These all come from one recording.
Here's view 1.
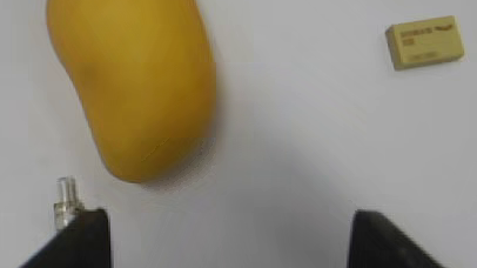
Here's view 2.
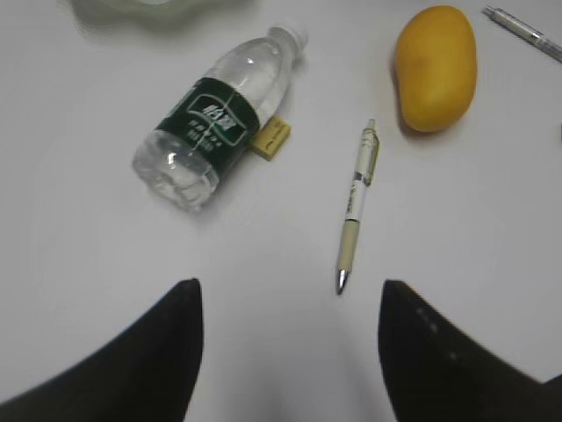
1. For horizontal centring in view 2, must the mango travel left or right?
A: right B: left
B: left
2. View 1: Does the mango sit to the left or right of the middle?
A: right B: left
B: left
